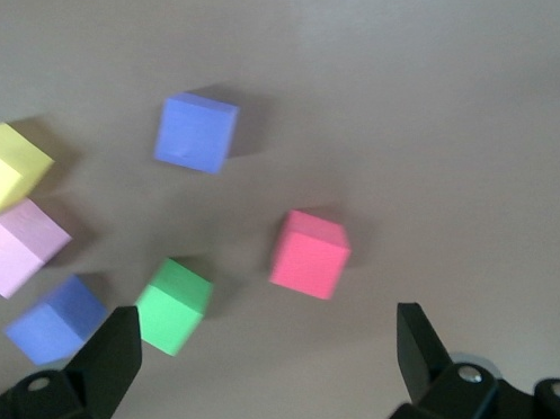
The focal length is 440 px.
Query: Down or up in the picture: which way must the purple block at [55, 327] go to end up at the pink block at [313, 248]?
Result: up
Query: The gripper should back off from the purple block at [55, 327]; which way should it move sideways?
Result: right
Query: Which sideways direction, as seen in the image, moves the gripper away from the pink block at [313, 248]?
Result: left
